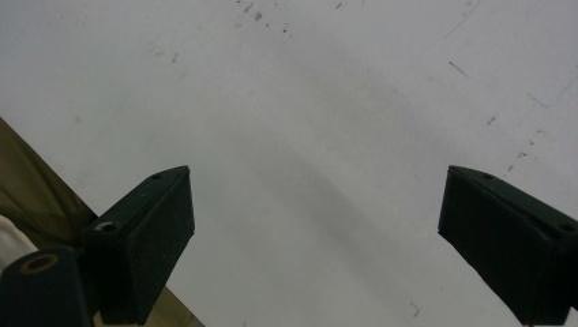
Report the depth value at the surface at 331,221. About 19.2 cm
At what distance from the camera does the surface at 353,304 appear? About 18.6 cm
the depth at the surface at 396,254? About 18.6 cm
Which is the far one, the surface at 465,273 or the surface at 481,190? The surface at 465,273
How far does the surface at 521,52 lie from the point of view of this shot? About 18.8 cm
Please report the distance between the lens and the surface at 218,233. About 20.0 cm
Next, the distance between the surface at 331,221 and the surface at 465,273. About 8.6 cm
